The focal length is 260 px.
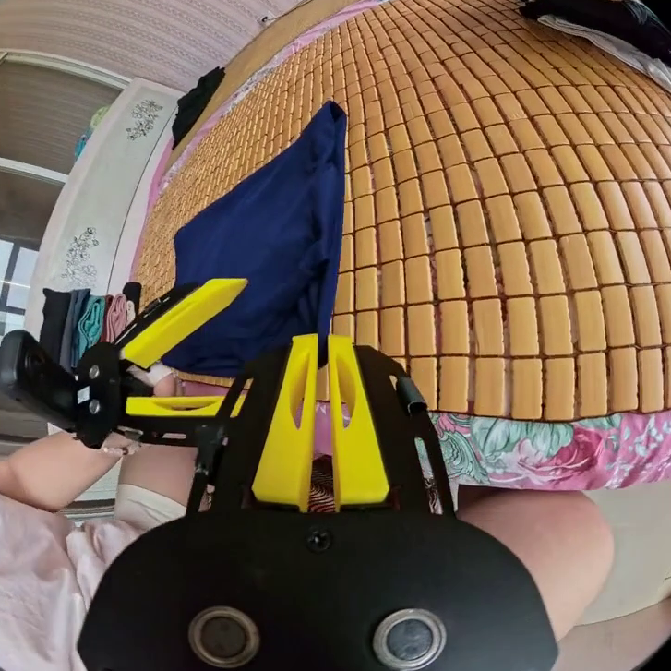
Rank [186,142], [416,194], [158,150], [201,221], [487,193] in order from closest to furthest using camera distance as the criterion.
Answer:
[487,193] < [416,194] < [201,221] < [186,142] < [158,150]

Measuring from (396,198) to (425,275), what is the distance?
67 millimetres

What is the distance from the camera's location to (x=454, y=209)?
0.148 metres

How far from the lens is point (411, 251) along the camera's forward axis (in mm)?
164

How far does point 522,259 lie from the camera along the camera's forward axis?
121mm

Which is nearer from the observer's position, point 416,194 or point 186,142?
point 416,194

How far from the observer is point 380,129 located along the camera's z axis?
189mm

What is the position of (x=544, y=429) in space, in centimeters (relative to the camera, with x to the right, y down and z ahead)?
(11.2, 4.9, 10.7)

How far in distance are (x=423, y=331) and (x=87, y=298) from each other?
0.839m

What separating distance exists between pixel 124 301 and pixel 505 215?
85.5cm

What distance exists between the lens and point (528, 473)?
0.116 meters

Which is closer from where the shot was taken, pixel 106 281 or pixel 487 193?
pixel 487 193

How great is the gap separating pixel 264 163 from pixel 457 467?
16.22 inches

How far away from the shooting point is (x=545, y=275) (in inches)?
4.44

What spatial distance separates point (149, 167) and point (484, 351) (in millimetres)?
1470

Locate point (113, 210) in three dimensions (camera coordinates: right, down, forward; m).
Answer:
(-0.957, -0.549, 0.788)

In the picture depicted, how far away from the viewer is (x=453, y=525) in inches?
1.78

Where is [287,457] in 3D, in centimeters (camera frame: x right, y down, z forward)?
(-1.3, 3.3, 6.6)

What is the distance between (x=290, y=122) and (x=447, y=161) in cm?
26.7

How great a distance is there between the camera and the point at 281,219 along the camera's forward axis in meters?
0.239

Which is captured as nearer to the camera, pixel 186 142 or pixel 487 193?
pixel 487 193

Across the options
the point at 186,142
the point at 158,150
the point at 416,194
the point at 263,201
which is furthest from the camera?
the point at 158,150

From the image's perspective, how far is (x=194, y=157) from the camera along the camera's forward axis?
57.4 centimetres
